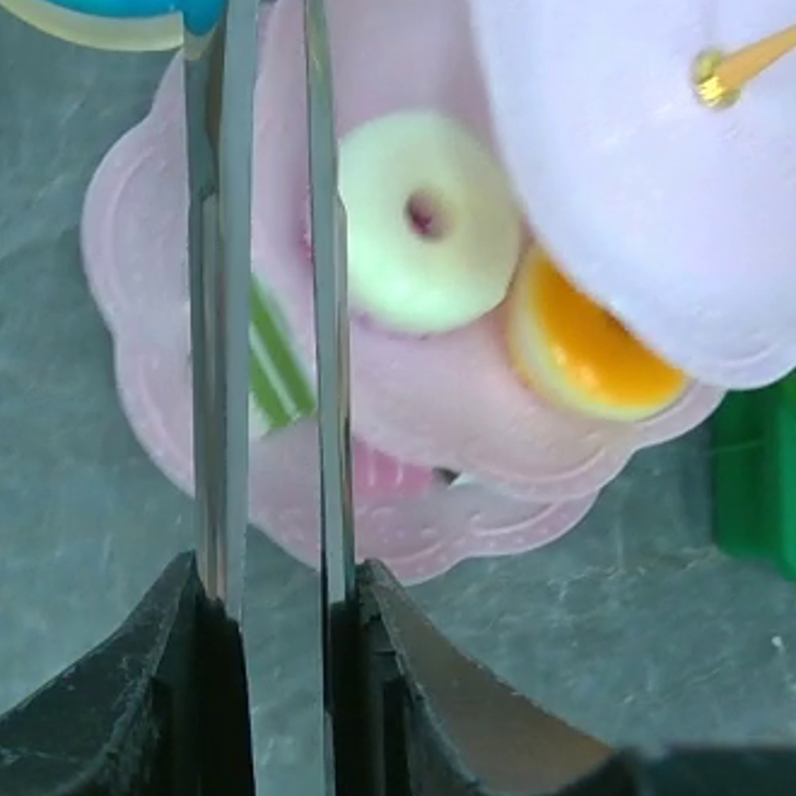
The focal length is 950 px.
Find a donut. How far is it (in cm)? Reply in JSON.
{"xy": [432, 223], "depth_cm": 28.6}
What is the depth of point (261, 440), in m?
0.396
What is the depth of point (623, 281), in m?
0.218
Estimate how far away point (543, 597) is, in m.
0.435
